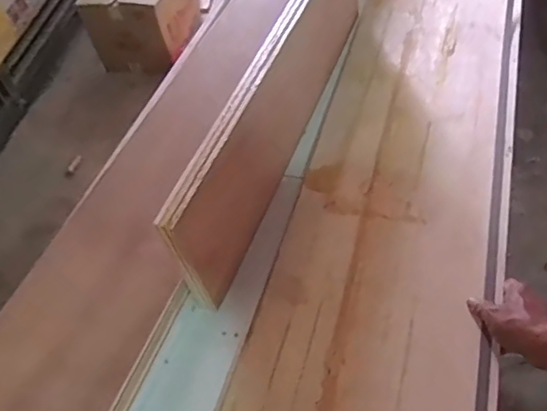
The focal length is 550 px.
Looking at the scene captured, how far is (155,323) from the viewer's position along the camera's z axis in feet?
2.27

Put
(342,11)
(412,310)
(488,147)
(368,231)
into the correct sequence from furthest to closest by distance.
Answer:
1. (342,11)
2. (488,147)
3. (368,231)
4. (412,310)

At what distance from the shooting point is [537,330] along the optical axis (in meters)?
0.54

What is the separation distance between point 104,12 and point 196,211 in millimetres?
2147

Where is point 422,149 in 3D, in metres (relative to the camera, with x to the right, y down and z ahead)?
(0.243, -0.091, 0.886)

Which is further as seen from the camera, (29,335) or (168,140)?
(168,140)

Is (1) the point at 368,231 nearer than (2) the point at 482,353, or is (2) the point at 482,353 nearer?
(2) the point at 482,353

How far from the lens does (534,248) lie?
1632 millimetres

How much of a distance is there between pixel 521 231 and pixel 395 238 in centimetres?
108.4

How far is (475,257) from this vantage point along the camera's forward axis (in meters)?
0.72

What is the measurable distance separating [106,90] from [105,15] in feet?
1.03

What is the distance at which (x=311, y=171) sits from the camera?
0.88 meters

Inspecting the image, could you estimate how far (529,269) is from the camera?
1594 mm

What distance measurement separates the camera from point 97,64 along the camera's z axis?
267.6cm

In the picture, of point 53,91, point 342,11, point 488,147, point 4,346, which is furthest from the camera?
point 53,91

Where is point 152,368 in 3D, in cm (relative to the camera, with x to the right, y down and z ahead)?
(-14.9, 20.4, 69.9)

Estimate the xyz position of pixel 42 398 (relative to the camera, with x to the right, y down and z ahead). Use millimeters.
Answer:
(-239, 202, 597)

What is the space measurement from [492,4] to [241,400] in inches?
37.84

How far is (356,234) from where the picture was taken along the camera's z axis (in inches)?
30.86

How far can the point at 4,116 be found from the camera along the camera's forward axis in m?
2.52

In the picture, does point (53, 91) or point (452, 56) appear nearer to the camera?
point (452, 56)

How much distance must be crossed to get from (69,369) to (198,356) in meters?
0.17

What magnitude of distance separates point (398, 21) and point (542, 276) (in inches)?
36.55
